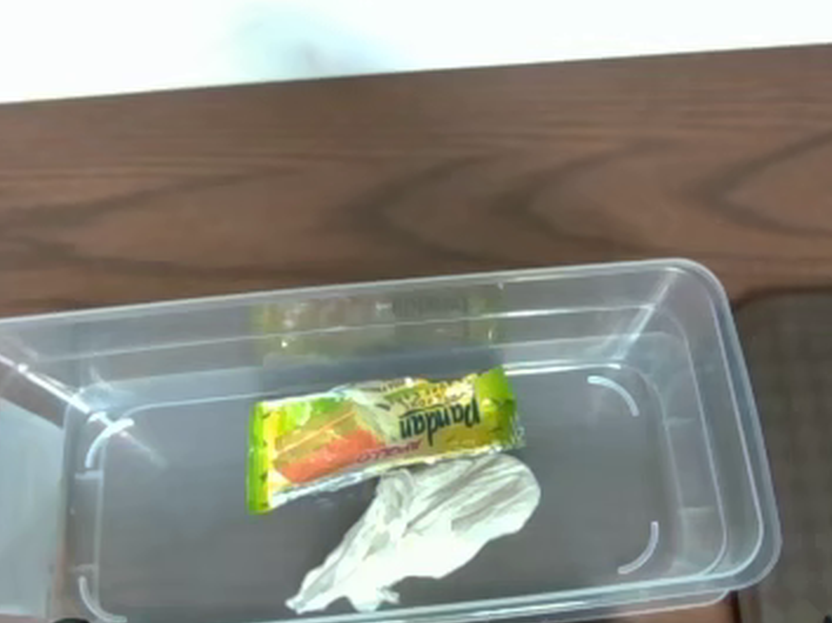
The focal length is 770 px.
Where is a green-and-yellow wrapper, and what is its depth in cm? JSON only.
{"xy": [353, 431], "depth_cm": 37.2}
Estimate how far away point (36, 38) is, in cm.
42.8
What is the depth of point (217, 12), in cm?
42.2
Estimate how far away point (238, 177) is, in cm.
45.3
